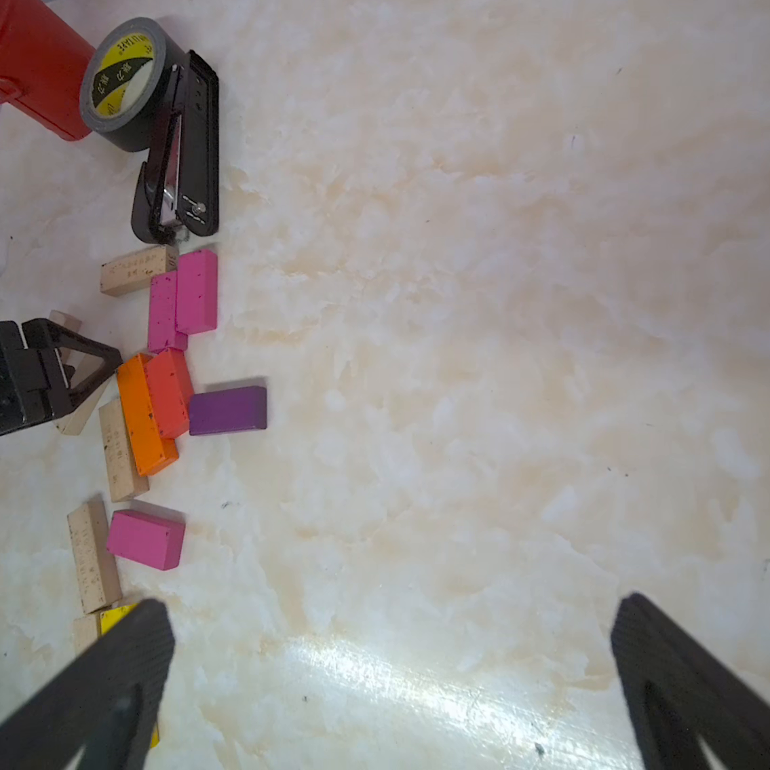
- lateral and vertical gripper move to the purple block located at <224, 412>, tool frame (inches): left 4.6, down 3.5
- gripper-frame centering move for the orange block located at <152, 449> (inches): left 7.1, down 4.8
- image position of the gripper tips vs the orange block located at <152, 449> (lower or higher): lower
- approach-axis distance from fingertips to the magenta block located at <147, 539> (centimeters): 18.3
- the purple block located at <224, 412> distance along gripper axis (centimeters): 21.9
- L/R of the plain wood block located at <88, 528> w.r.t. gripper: left
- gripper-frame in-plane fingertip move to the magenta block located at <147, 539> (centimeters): left 17.6, down 17.0
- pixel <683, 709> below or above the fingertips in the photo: below
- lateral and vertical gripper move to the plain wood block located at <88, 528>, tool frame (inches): left 9.3, down 7.1
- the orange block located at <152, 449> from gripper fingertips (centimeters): 31.1
